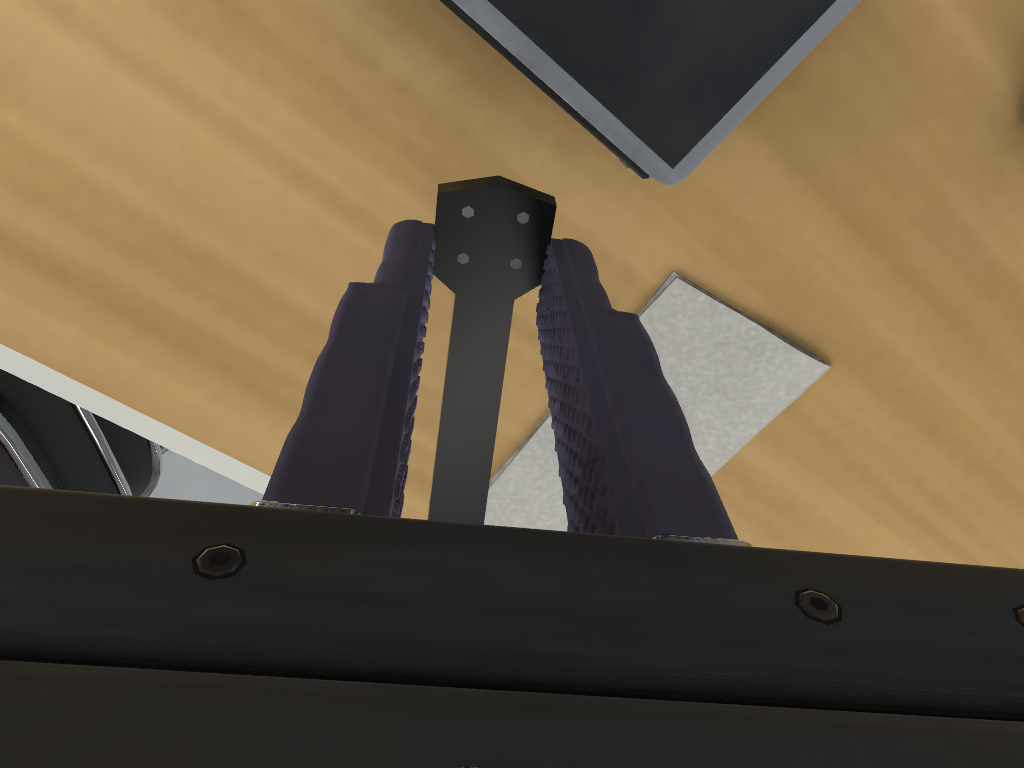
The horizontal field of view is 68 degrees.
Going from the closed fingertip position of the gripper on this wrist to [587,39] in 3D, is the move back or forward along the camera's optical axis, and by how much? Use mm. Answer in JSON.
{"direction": "back", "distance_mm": 26}

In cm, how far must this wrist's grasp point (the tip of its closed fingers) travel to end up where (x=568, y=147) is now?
8.5

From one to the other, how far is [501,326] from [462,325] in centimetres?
1.1

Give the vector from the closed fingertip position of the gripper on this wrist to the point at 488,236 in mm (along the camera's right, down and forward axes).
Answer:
(1, -8, -10)

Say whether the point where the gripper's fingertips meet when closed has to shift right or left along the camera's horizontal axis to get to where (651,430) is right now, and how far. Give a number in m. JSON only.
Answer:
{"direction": "right", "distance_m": 0.029}

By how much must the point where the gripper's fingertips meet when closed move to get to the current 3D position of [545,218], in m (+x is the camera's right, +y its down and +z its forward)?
(0.015, -0.012, -0.012)

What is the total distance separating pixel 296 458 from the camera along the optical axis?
10.3 centimetres

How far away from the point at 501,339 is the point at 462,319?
0.013 metres

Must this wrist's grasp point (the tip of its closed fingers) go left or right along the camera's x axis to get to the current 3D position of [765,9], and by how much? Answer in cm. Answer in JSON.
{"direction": "right", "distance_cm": 6.6}

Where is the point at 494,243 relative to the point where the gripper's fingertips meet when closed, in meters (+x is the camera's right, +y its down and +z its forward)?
(0.002, -0.006, -0.008)

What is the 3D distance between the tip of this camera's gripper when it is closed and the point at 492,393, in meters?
0.039

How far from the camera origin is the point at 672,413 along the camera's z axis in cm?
12.8

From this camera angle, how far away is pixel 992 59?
258 mm

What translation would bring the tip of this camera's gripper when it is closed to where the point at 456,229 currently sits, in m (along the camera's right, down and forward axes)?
(-0.007, -0.009, -0.011)

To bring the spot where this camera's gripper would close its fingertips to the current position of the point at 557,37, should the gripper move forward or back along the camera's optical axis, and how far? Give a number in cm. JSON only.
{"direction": "back", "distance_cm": 2.6}

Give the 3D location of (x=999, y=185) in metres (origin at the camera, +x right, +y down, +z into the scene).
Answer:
(0.183, -0.074, 0.286)

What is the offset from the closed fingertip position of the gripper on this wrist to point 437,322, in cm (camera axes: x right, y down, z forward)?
(-2.3, 0.6, 9.9)

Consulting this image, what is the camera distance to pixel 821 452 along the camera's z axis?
1.187 ft

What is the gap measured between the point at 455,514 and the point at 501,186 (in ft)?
0.378

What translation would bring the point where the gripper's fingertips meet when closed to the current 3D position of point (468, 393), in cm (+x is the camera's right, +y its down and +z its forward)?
(-0.6, 3.3, 2.0)
